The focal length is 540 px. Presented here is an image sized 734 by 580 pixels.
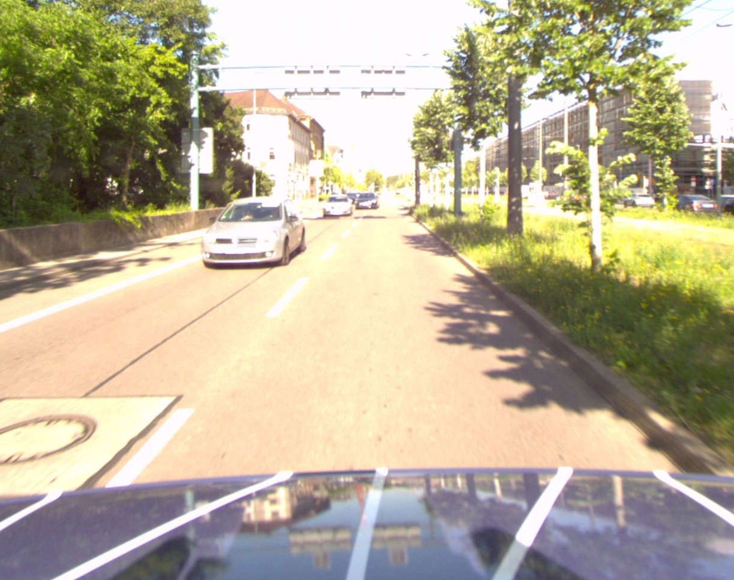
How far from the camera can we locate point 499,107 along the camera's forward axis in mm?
16421

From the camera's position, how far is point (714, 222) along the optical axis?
21770 millimetres

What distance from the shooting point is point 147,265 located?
1317 centimetres

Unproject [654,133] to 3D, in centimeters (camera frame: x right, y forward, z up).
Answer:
(1510, 2713, 814)

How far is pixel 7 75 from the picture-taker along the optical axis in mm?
13998

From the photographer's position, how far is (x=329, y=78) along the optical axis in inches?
857

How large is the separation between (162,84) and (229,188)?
854cm

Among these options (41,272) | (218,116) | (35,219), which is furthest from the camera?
(218,116)

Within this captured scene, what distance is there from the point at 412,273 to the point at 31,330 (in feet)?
21.3

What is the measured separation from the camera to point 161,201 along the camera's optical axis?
915 inches

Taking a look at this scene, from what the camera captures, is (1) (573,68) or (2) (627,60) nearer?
(1) (573,68)

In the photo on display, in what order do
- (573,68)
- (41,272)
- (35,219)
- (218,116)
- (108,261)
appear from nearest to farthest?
(573,68), (41,272), (108,261), (35,219), (218,116)

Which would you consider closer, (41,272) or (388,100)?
(41,272)

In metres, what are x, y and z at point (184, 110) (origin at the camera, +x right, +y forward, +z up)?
(-8.57, 24.71, 8.38)

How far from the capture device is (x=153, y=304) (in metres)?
8.74

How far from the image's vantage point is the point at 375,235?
2035 cm

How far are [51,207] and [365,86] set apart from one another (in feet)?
41.6

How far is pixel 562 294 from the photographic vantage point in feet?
21.5

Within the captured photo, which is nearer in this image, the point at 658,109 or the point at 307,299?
the point at 307,299

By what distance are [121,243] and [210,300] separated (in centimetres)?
802

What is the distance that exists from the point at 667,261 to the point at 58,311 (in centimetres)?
946

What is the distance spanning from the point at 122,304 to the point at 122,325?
150cm

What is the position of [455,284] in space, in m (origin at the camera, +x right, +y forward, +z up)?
(1.58, 9.72, 0.13)
